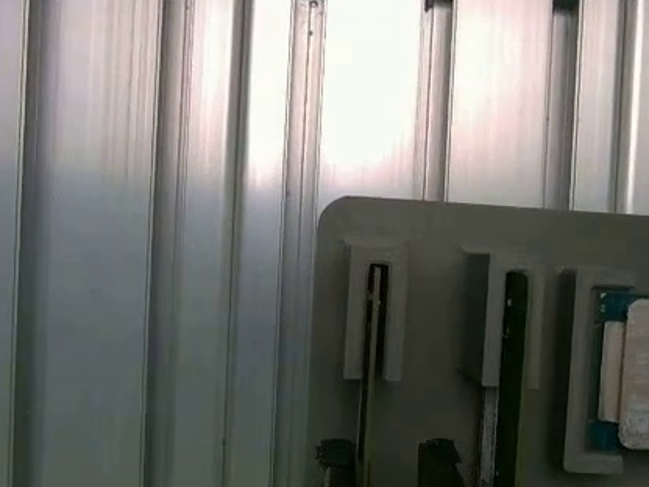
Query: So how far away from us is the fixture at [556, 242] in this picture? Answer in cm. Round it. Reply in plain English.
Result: The z-distance from the camera to the fixture at [556, 242] is 18 centimetres.
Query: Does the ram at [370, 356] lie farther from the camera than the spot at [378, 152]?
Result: no
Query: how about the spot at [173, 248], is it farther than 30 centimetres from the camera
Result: no
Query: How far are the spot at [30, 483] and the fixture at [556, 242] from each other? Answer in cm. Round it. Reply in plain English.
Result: Straight-line distance, the spot at [30, 483] to the fixture at [556, 242]: 18 centimetres.
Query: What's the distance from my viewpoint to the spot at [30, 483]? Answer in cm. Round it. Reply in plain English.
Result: In camera coordinates, the spot at [30, 483] has a depth of 19 centimetres.
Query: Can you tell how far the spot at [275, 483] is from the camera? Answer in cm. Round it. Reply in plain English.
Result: The distance from the camera to the spot at [275, 483] is 19 centimetres.
